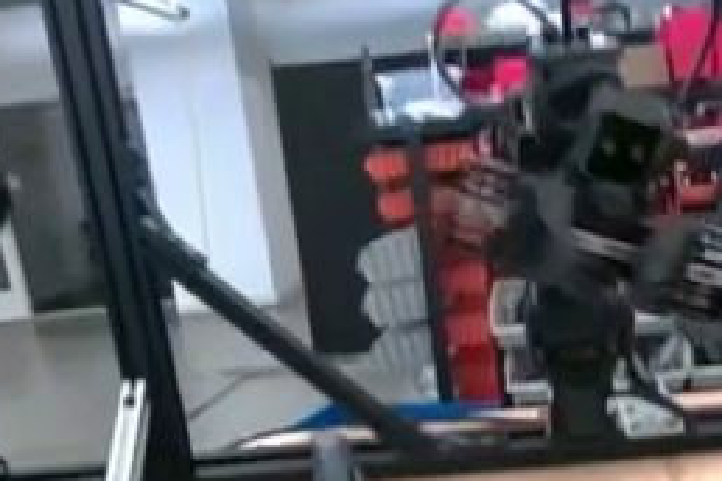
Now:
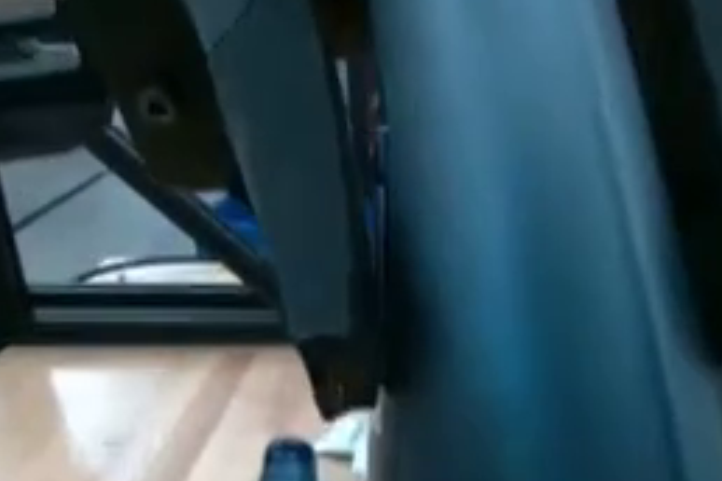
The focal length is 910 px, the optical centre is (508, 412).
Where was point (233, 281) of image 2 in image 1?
[357, 435]
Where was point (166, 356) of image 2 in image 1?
out of view
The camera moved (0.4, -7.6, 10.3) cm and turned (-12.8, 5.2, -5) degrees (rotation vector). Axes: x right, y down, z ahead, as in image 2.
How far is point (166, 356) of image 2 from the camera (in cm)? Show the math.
Match in image 1: out of view, so can't triangulate
Depth by eye ≈ 63.6 cm
